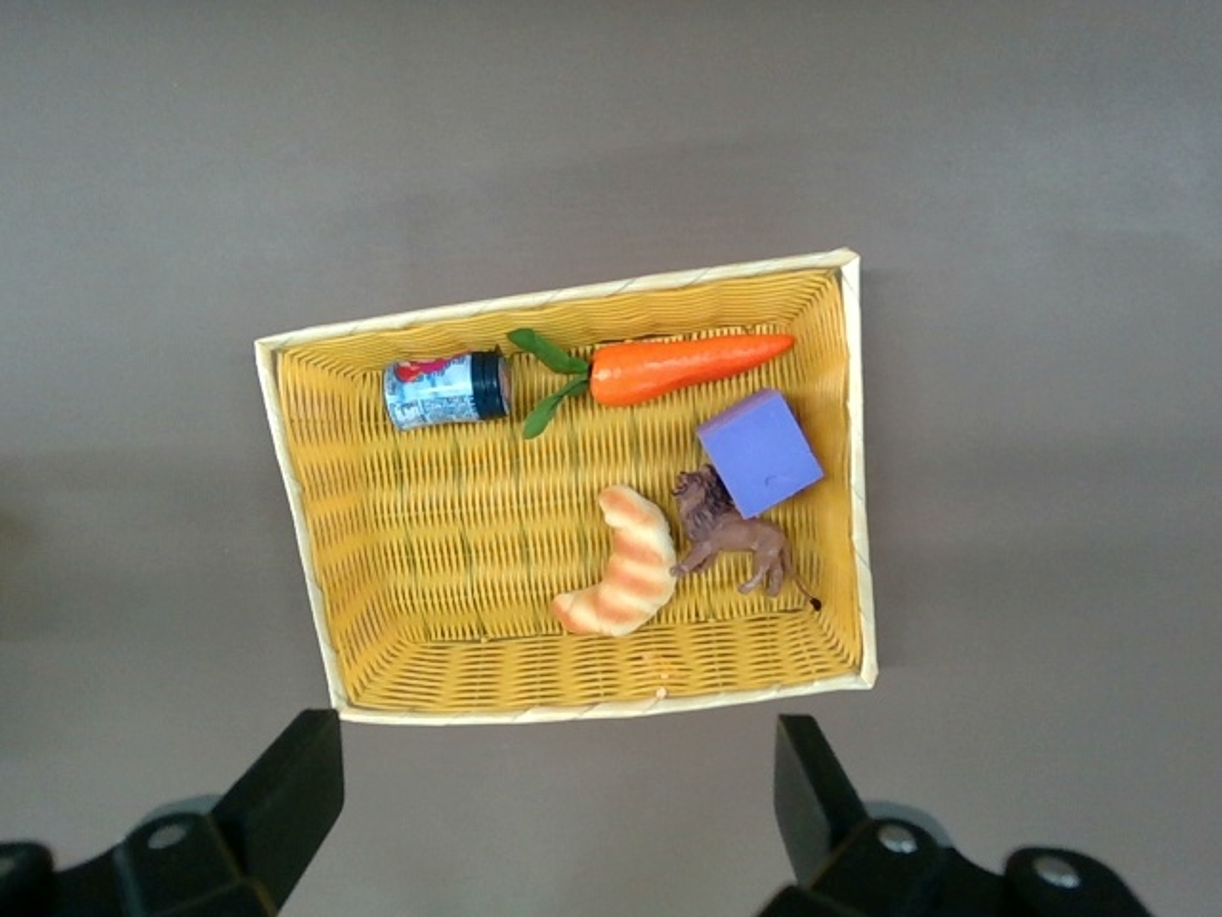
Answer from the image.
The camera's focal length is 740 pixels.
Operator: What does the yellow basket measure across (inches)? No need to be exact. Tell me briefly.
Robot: Around 15 inches across.
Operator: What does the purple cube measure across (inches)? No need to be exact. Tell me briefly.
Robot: Around 2 inches across.
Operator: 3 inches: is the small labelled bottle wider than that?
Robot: no
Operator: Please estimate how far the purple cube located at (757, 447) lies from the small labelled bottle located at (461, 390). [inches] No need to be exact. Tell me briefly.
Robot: They're about 8 inches apart.
